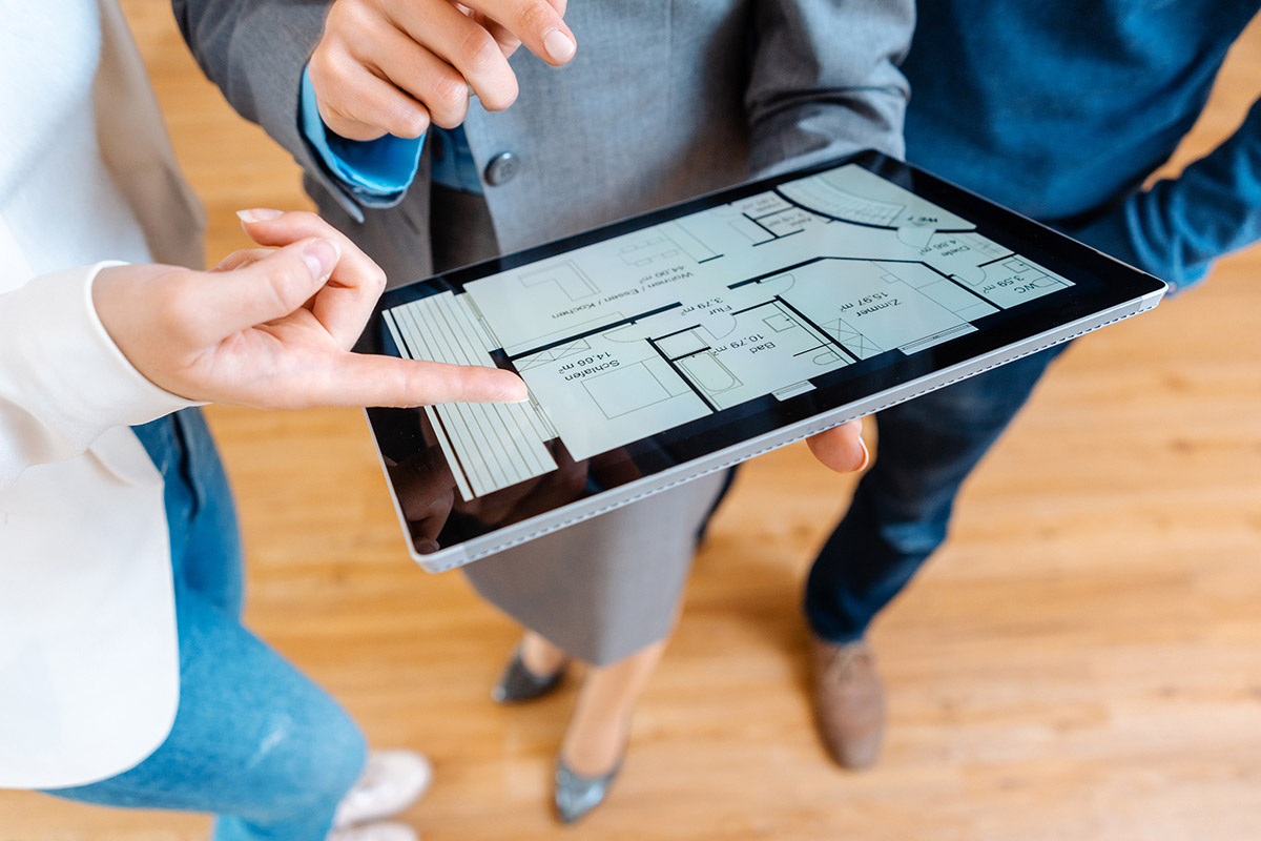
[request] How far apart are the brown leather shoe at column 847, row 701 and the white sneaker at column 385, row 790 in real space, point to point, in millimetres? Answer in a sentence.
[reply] The distance is about 621 mm.
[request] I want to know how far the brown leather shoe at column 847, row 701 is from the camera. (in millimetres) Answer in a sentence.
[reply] Its depth is about 1225 mm.
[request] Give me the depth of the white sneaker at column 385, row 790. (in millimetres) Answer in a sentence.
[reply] I'd say 1138 mm.
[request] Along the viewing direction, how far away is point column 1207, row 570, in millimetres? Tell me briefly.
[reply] 1423 mm, roughly.
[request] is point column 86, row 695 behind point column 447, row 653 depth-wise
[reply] no
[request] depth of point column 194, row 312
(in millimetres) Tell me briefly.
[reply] Estimated at 424 mm.
